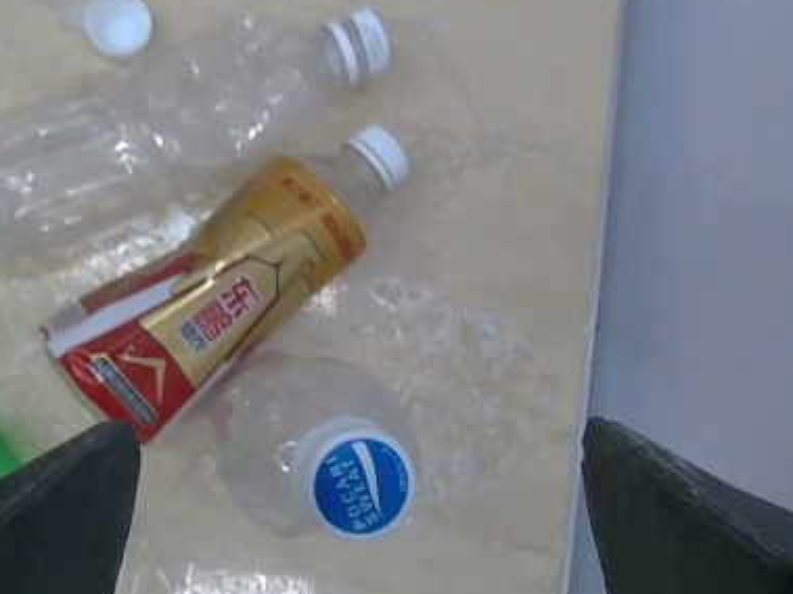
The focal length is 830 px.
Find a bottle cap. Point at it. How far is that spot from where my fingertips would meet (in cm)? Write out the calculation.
Where the fingertips would meet: at (358, 436), depth ~ 14.9 cm
Bottle cap: at (352, 471), depth ~ 20.8 cm
Forward = object depth - fingertip depth = 20.8 - 14.9 = 5.9 cm
Right of the fingertips ~ -0.2 cm
Down from the fingertips ~ 1.6 cm
Straight-line distance = sqrt(forward**2 + right**2 + down**2) = sqrt(5.9**2 + (-0.2)**2 + 1.6**2) = 6.1 cm
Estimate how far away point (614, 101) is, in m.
0.467
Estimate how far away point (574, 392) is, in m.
0.452
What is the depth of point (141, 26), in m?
0.396
